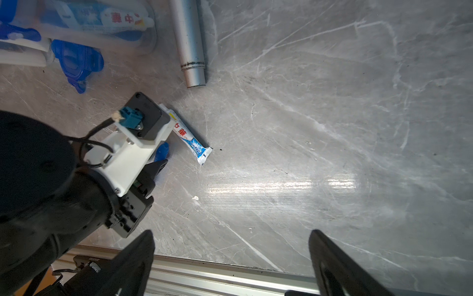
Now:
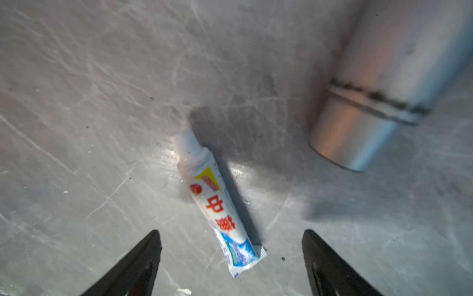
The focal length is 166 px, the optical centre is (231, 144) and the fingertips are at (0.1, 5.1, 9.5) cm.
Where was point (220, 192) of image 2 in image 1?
[176, 120]
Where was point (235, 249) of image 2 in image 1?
[191, 144]
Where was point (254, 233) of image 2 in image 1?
[203, 141]
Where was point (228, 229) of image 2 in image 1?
[184, 134]
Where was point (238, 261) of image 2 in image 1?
[197, 152]
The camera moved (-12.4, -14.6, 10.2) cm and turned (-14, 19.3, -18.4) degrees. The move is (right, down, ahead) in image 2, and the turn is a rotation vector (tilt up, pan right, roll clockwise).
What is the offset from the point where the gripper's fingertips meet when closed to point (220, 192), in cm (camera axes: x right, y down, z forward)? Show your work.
In image 1: (176, 120)
Lens distortion: small
With the camera's turn undone = (176, 120) rotated by (14, -19.3, 18.4) degrees = (117, 35)
Shift in y = 35 − 192 = -157 px
Pixels from centre = 35 − 144 = -109 px
Depth = (focal length × move down − pixels from centre × move ahead) / shift = (166 × (-14.6) − (-109) × 10.2) / (-157) = (-2423.6 − (-1111.8)) / (-157) = -1311.8 / (-157) = 8.4 cm
Right of the camera = (x − centre x) × depth / focal length = (220 − 231) × 8.4 / 166 = -0.6 cm
Down from the camera = (y − centre y) × depth / focal length = (192 − 144) × 8.4 / 166 = 2.4 cm
From the fingertips = (right, down, depth) − fingertips = (-0.6, 2.4, 8.4) − (0.1, 5.1, 9.5) = (-0.7, -2.7, -1.1) cm
Between the fingers? no
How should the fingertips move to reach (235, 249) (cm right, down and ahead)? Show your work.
In image 1: (191, 144)
Lens distortion: small
With the camera's turn undone = (191, 144) rotated by (14, -19.3, 18.4) degrees = (131, 74)
Shift in y = 74 − 249 = -175 px
Pixels from centre = 74 − 144 = -70 px
Depth = (focal length × move down − pixels from centre × move ahead) / shift = (166 × (-14.6) − (-70) × 10.2) / (-175) = (-2423.6 − (-714)) / (-175) = -1709.6 / (-175) = 9.8 cm
Right of the camera ≈ 0.2 cm
Down from the camera ≈ 5.8 cm
From the fingertips = (right, down, depth) − fingertips = (0.2, 5.8, 9.8) − (0.1, 5.1, 9.5) = (0.1, 0.7, 0.3) cm
Between the fingers? yes
